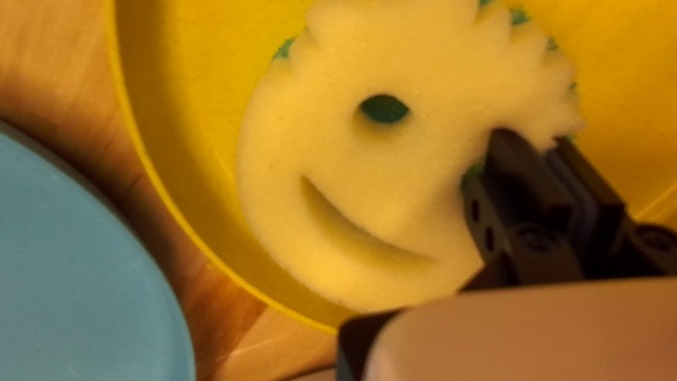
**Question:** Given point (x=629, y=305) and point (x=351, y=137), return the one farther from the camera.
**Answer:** Point (x=351, y=137).

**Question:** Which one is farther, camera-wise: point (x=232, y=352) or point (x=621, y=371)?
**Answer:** Point (x=232, y=352).

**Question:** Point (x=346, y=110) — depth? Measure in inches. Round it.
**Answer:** 6 inches.

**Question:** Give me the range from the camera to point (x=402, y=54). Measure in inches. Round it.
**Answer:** 5 inches.

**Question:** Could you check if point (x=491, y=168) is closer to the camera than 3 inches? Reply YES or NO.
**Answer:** NO.

